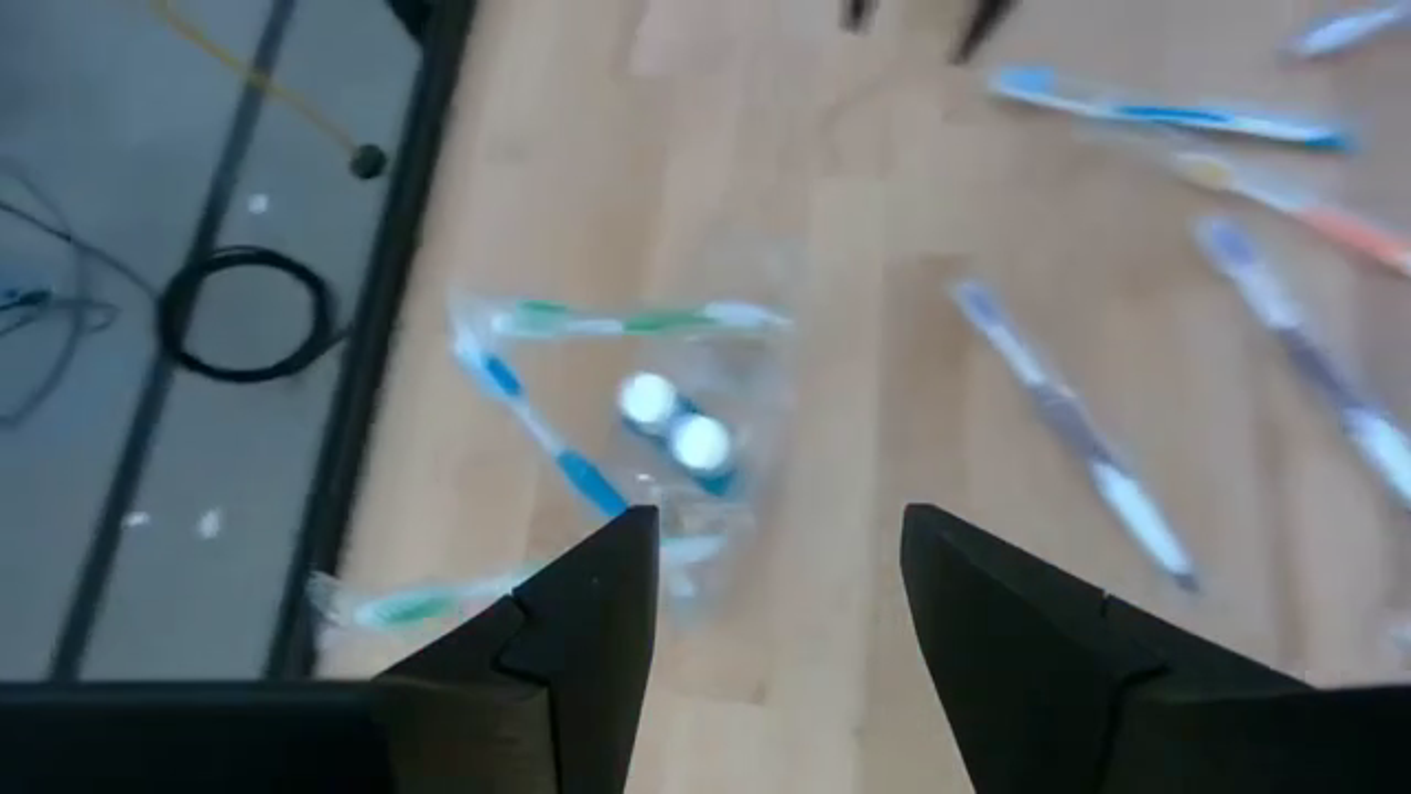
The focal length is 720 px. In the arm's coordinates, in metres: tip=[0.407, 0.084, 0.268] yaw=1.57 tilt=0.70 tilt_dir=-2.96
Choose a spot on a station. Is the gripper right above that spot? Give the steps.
Station: at (660, 431)
Spot straight below the gripper: (818, 616)
Gap right in the picture: about -0.061 m
Gap up in the picture: about 0.073 m
Picture right, in the arm's axes = (cos(yaw), sin(yaw)) = (cos(1.57), sin(1.57)) = (0.001, 1.000)
Picture up, in the arm's axes = (-sin(yaw), cos(yaw)) = (-1.000, 0.001)
Move = gap right * picture right + gap up * picture up = -0.061 * (0.001, 1.000) + 0.073 * (-1.000, 0.001) = (-0.073, -0.061) m
New position = tip + move = (0.407, 0.084) + (-0.073, -0.061) = (0.334, 0.023) m
Length of the move = sqrt((-0.073)^2 + (-0.061)^2) = 0.095 m
Lined up (within 0.02 m)? 0.095 >= 0.02, so no
